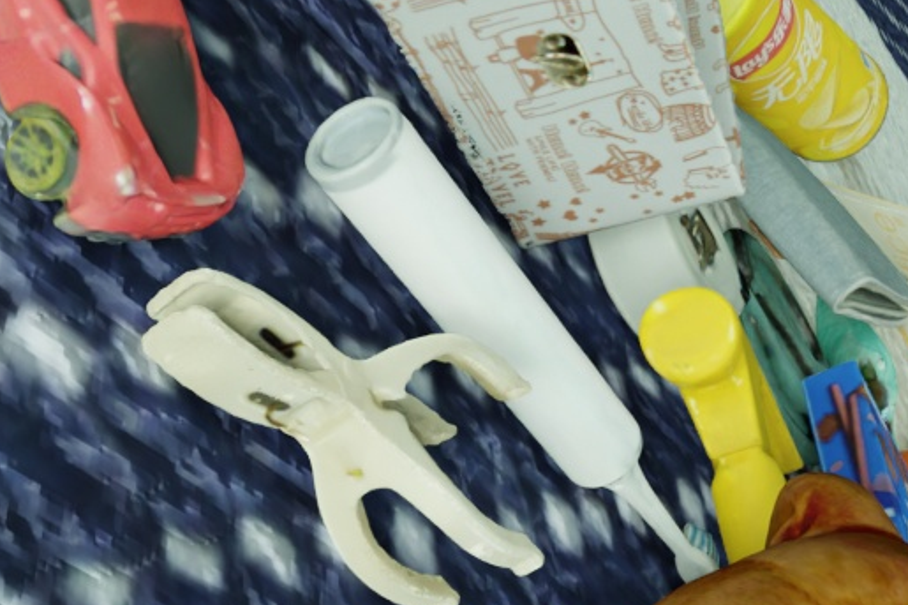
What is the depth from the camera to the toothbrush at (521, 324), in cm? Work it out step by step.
Edges: (332, 113), (711, 572)
Physical size across the view ≈ 16.8 cm
Size in the image = √((711 - 332)² + (572 - 113)²) = 595 px
Focal length ≈ 1620 px
Distance = focal length × physical size / size in the image = 1620 × 16.8 / 595 = 45.7 cm
